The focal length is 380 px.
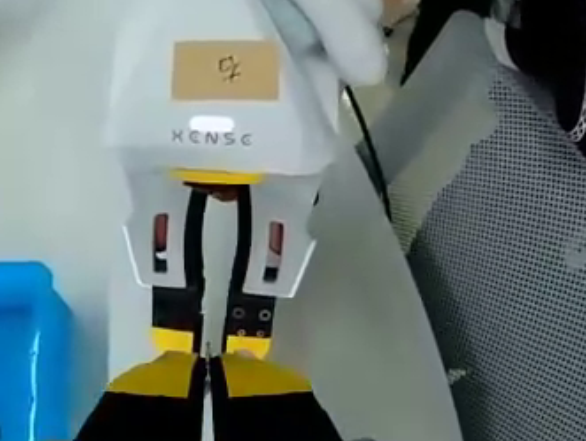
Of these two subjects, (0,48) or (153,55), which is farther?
(0,48)

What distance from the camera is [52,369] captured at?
0.17 meters

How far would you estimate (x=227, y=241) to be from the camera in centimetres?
27.0

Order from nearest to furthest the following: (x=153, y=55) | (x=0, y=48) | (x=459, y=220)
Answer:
(x=153, y=55), (x=459, y=220), (x=0, y=48)

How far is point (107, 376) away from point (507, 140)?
320mm

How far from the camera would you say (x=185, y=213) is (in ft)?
0.51

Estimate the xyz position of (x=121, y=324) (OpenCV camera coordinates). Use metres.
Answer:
(-0.109, 0.071, 0.221)

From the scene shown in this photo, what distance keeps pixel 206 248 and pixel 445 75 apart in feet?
0.77

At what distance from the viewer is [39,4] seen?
0.47m

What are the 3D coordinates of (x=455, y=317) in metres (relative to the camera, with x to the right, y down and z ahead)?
(0.133, 0.078, 0.273)

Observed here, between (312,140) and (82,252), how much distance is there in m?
0.22

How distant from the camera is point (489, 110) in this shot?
0.837 ft

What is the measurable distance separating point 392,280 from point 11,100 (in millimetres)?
437

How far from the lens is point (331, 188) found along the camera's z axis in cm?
31.0

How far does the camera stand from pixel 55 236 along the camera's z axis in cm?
24.6

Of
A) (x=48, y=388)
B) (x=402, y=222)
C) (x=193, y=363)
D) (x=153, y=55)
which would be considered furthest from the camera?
(x=402, y=222)

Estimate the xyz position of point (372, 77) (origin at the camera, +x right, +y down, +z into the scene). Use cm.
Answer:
(2.3, -3.8, 9.5)

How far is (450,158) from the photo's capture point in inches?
11.59

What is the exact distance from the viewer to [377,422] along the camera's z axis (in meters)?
0.21

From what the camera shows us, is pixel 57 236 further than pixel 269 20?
Yes

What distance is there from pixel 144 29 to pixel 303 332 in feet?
0.67

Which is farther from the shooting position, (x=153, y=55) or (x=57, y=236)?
(x=57, y=236)

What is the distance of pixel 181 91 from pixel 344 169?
254mm
